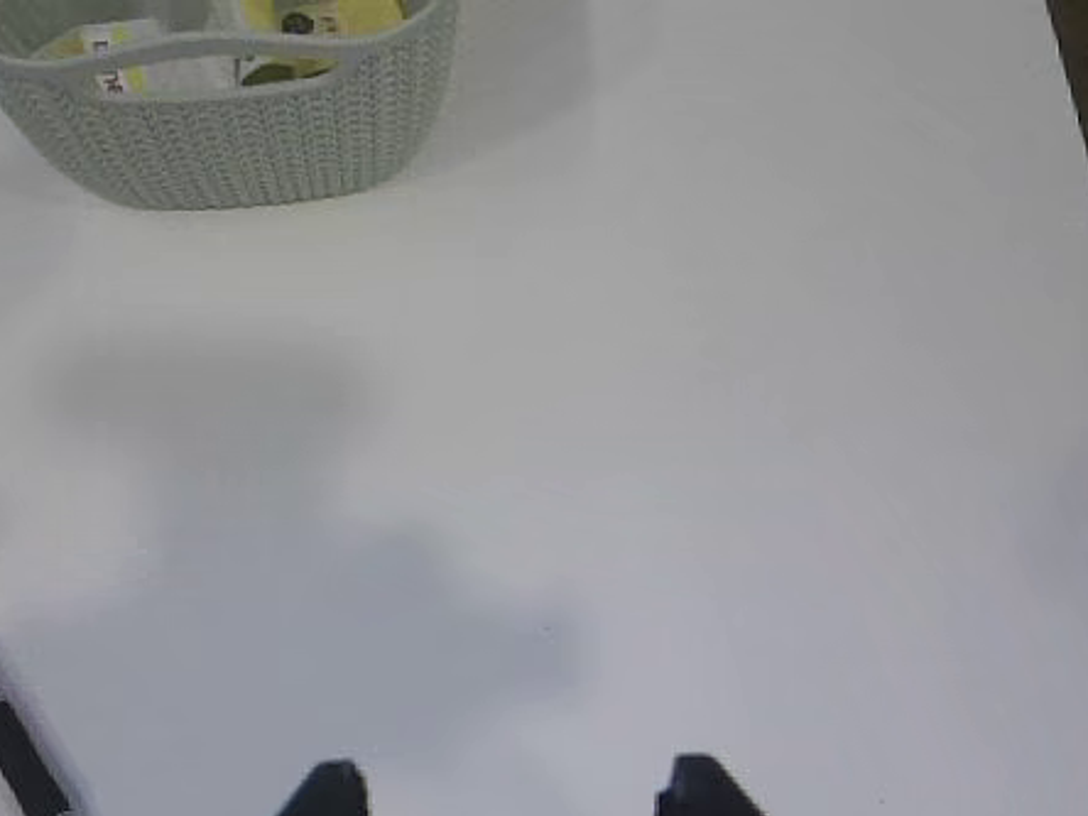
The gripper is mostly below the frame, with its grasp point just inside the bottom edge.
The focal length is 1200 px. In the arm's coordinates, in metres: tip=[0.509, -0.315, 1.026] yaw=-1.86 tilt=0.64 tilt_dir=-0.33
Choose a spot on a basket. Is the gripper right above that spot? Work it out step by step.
Basket: pixel (322, 136)
Spot straight below the gripper: (470, 799)
Gap right in the image ≈ -0.044 m
Gap up in the image ≈ 0.199 m
Image right, in the arm's axes = (cos(yaw), sin(yaw)) = (cos(-1.86), sin(-1.86)) = (-0.285, -0.958)
Image up, in the arm's axes = (-sin(yaw), cos(yaw)) = (0.958, -0.285)
Move = gap right × image right + gap up × image up = -0.044 × (-0.285, -0.958) + 0.199 × (0.958, -0.285) = (0.203, -0.015) m
Goal = tip + move = (0.509, -0.315) + (0.203, -0.015) = (0.712, -0.330) m
Length of the move = √(0.203² + (-0.015)²) = 0.204 m
Lined up (within 0.02 m)? 0.204 ≥ 0.02, so no
